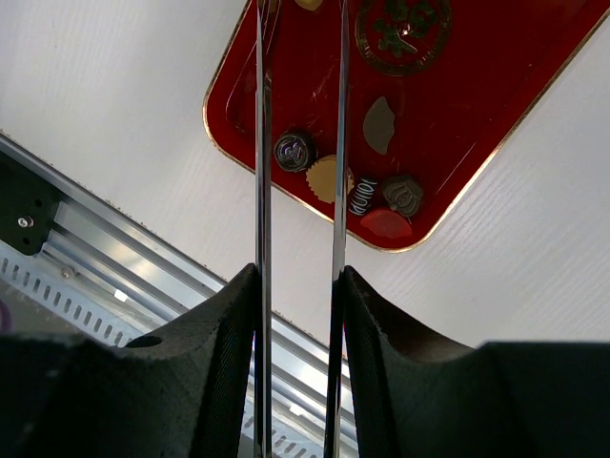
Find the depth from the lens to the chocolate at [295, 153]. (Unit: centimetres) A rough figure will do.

24 centimetres

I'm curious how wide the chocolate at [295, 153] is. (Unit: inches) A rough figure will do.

1 inch

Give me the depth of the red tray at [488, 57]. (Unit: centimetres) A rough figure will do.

21 centimetres

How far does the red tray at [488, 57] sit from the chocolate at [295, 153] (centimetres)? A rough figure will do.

12 centimetres

